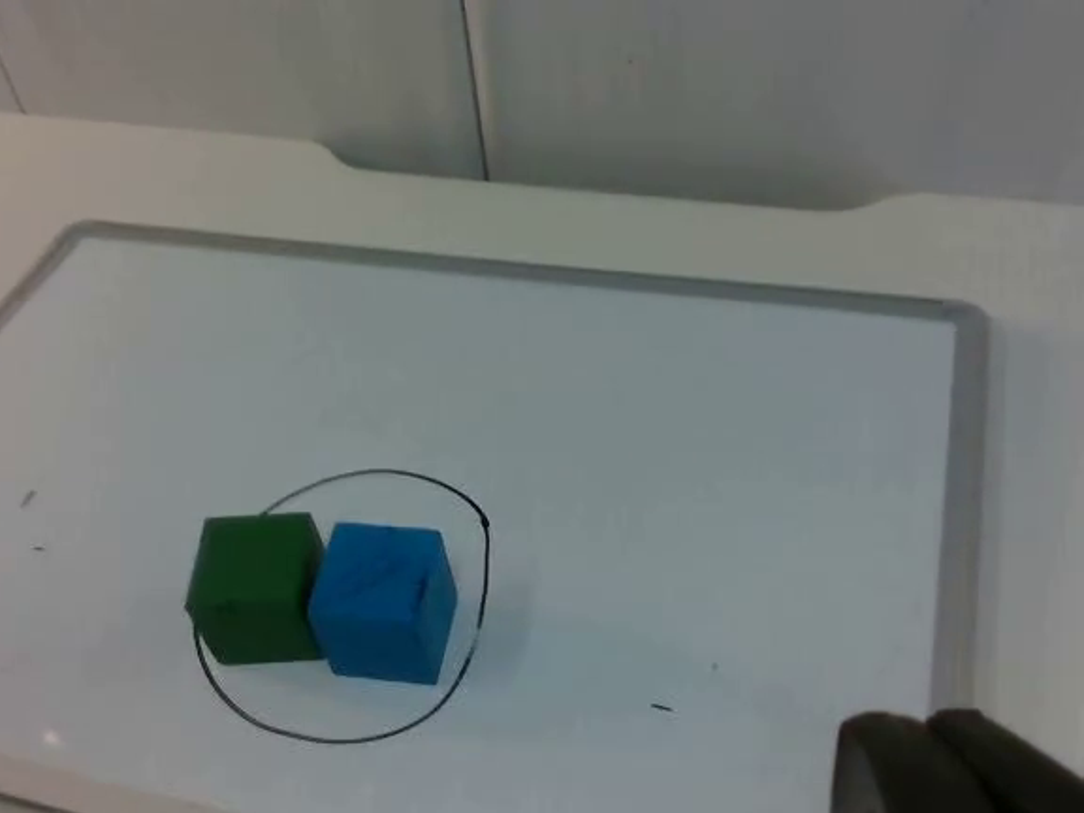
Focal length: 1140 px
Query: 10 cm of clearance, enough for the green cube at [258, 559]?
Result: yes
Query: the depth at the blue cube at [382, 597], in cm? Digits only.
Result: 47.8
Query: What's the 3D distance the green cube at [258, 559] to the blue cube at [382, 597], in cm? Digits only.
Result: 6.3
